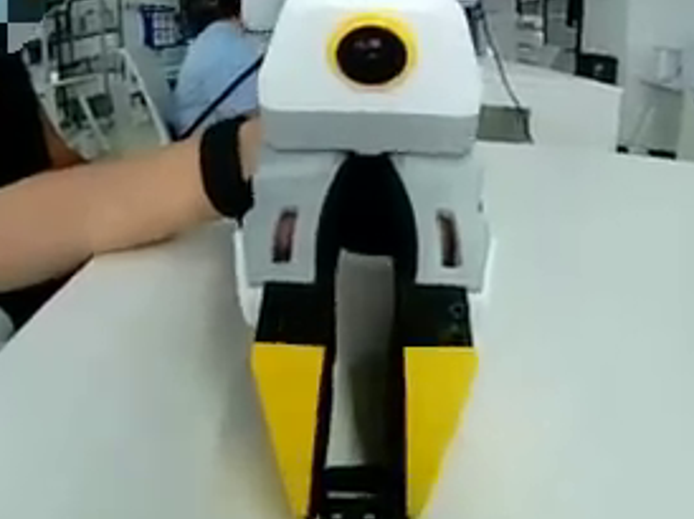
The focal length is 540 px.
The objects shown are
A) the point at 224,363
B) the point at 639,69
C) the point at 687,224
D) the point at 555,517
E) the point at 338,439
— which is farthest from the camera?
the point at 639,69

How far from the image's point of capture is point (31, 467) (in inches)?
5.78

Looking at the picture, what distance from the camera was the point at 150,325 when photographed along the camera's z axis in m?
0.235

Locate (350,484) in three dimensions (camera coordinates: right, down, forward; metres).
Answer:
(0.001, 0.064, 0.142)

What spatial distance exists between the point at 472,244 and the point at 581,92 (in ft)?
6.779

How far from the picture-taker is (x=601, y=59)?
4.187m

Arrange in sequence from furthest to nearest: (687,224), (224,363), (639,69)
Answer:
(639,69) > (687,224) > (224,363)

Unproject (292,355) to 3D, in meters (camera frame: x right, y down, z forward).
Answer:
(-0.016, 0.028, 0.153)

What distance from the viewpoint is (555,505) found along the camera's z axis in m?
0.140

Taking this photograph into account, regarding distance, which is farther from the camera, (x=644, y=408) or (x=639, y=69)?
(x=639, y=69)

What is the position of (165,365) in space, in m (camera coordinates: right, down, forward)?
(-0.073, 0.042, 0.205)

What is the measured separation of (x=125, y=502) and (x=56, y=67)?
620.0cm

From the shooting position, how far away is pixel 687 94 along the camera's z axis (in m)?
3.200

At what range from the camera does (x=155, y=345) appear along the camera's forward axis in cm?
21.9

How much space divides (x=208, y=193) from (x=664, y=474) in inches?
10.27

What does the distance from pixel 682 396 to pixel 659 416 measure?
0.063 ft

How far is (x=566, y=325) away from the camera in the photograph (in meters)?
0.233

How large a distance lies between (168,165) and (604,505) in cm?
27.9

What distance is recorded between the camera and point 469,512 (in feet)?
0.455

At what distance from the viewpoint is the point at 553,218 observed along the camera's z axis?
14.66 inches

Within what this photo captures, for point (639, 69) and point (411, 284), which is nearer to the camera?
point (411, 284)

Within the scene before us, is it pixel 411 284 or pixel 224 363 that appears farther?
pixel 224 363

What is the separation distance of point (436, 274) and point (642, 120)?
4.722m
